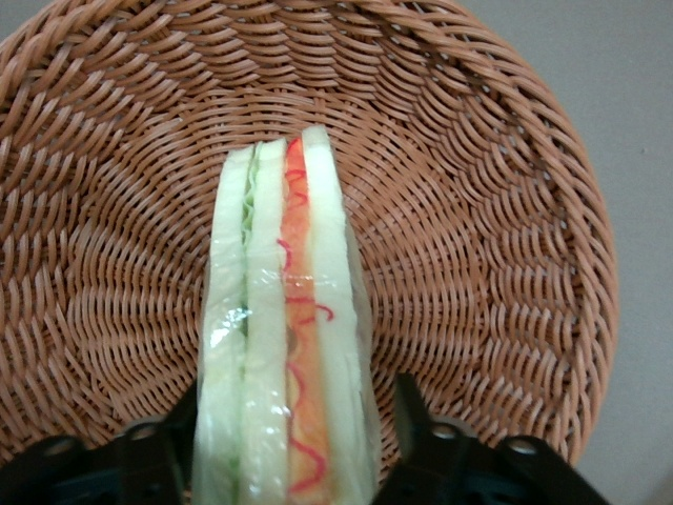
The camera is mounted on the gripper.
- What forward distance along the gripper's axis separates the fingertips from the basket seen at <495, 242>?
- 4.2cm
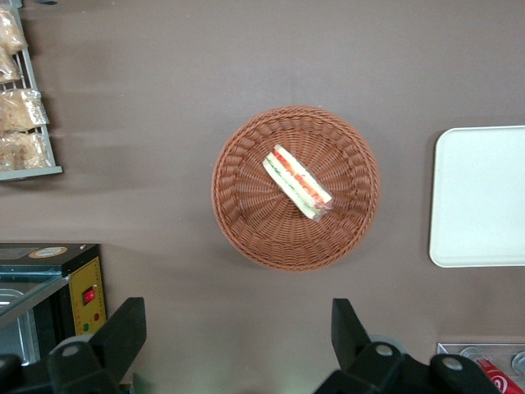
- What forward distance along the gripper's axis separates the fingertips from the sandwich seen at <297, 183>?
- 35.5cm
